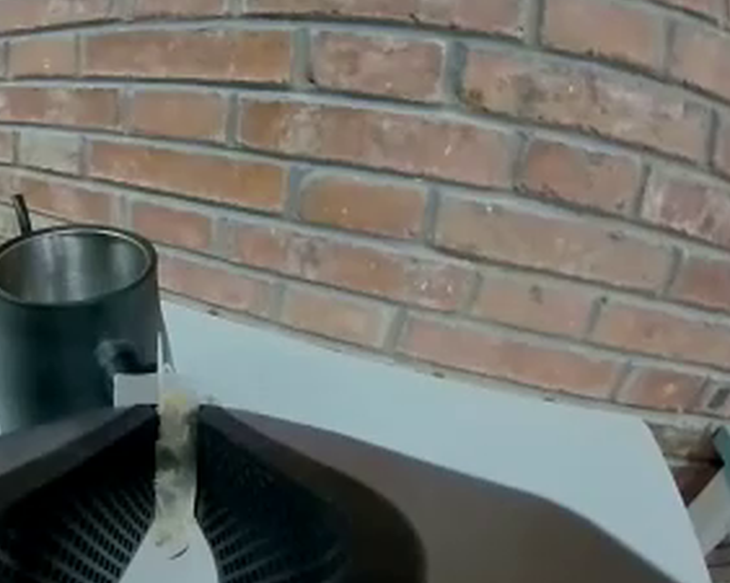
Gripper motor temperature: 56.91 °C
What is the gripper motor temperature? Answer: The gripper motor temperature is 56.91 °C.
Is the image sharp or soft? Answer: Soft and slightly blurry.
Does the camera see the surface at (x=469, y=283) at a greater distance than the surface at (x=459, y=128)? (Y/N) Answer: Y
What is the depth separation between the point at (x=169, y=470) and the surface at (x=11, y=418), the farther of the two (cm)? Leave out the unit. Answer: 5.9
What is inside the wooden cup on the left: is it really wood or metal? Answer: Metal.
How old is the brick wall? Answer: Can't tell from the photo.
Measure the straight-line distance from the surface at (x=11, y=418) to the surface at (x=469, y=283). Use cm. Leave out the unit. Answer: 36.5
